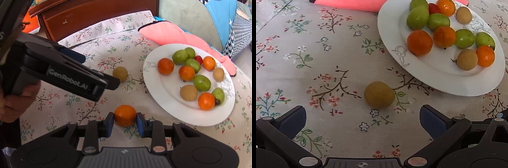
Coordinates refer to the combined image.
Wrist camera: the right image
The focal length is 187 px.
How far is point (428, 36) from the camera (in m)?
0.215
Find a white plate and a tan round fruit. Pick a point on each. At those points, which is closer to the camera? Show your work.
White plate: at (438, 75), depth ≈ 20.3 cm
Tan round fruit: at (379, 94), depth ≈ 17.5 cm
Depths: 17.5 < 20.3
Answer: tan round fruit
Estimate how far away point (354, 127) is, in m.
0.173
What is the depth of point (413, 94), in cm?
19.8
